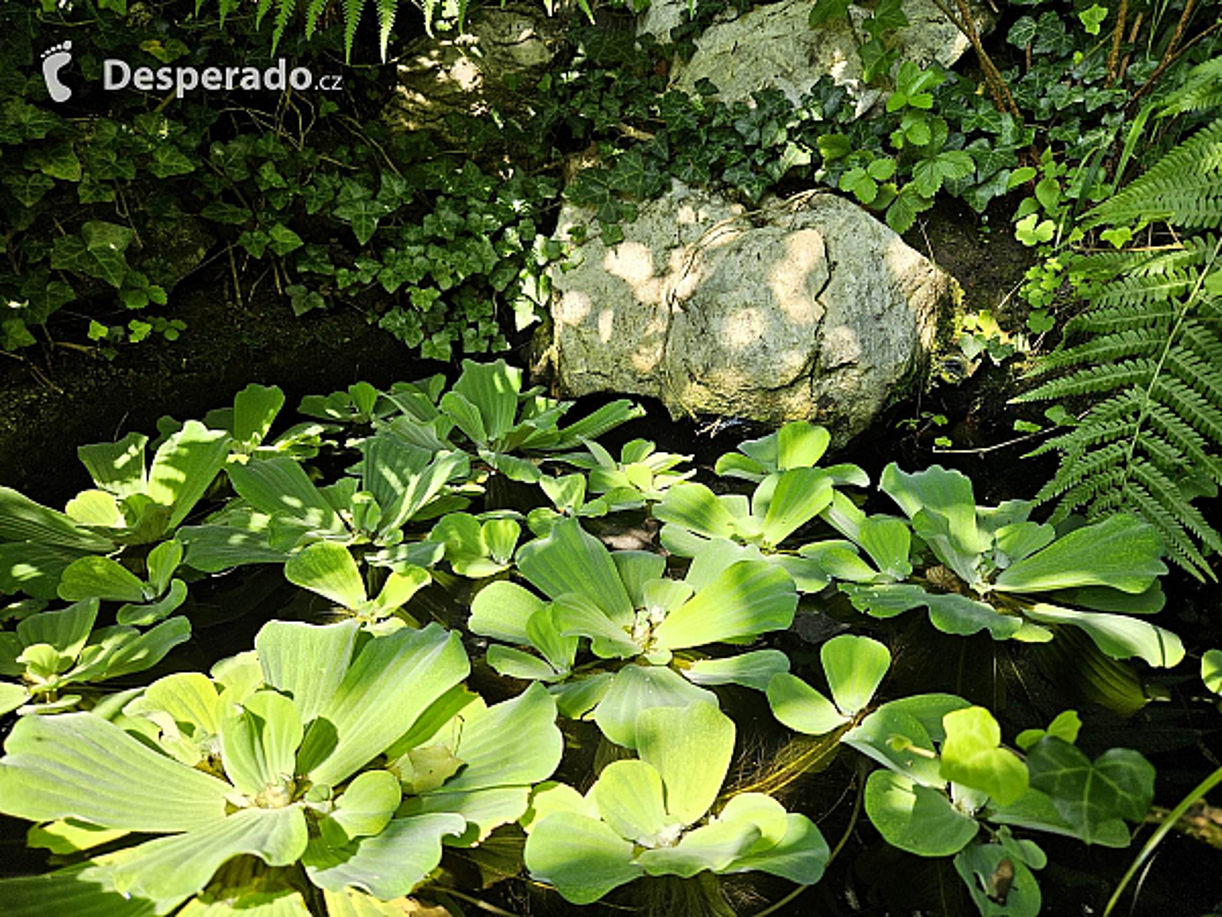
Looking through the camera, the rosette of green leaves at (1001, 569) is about 0.90 meters away.
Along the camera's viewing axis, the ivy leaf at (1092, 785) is 0.64 meters out.
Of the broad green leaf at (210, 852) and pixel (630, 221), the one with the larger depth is pixel (630, 221).
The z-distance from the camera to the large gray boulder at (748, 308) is 1.18 meters.
